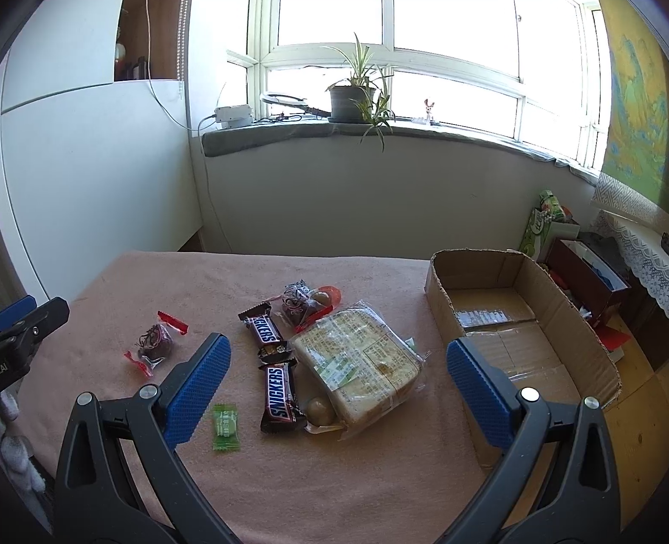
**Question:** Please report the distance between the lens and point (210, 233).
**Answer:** Point (210, 233) sits about 84 centimeters away.

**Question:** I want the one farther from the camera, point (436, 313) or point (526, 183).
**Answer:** The farther one is point (526, 183).

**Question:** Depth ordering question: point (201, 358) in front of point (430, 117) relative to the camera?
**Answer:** Yes

